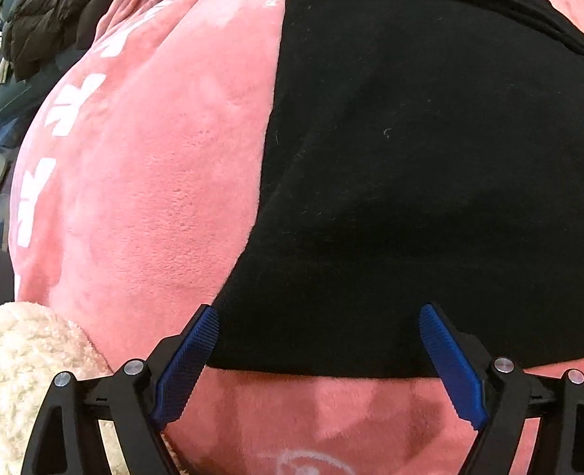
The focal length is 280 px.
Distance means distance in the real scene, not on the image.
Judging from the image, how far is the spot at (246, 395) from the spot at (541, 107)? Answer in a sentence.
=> It's about 266 millimetres.
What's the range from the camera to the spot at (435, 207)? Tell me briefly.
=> Roughly 128 millimetres from the viewpoint.
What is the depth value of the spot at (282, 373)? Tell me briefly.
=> Looks like 132 millimetres.
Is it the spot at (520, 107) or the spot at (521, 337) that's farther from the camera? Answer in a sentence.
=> It would be the spot at (520, 107).
